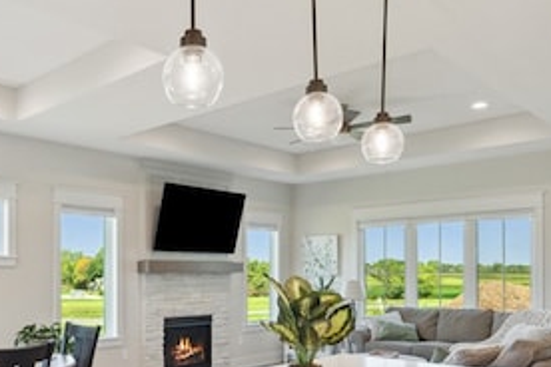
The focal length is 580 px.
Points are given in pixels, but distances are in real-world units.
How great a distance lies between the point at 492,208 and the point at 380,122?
469cm

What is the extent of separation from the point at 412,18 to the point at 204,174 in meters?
4.18

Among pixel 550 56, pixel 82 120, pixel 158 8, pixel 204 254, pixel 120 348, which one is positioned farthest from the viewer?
pixel 204 254

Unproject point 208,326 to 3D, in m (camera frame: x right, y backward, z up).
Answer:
(-0.84, -6.98, -1.78)

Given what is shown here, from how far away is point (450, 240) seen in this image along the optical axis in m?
7.33

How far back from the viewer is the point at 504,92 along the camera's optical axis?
4.70 metres

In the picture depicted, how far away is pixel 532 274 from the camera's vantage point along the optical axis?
673cm

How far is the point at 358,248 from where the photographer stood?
790cm

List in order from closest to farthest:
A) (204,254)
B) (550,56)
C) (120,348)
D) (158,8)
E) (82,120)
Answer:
1. (158,8)
2. (550,56)
3. (82,120)
4. (120,348)
5. (204,254)

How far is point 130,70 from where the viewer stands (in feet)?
12.9

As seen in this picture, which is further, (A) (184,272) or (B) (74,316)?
(A) (184,272)

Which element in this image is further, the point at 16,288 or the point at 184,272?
the point at 184,272

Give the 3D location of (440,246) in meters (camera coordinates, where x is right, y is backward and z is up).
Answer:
(1.96, -7.39, -0.81)

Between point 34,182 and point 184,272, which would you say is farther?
point 184,272

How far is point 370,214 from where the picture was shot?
7862 mm

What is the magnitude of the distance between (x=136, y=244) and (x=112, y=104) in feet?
7.24

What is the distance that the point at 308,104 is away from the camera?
7.96 ft

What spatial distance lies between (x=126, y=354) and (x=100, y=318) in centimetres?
48

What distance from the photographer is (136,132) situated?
17.6ft

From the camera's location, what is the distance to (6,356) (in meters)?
2.73

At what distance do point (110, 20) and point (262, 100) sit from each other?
253cm

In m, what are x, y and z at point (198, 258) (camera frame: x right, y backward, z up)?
(-0.96, -7.01, -0.93)

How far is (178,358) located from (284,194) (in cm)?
300
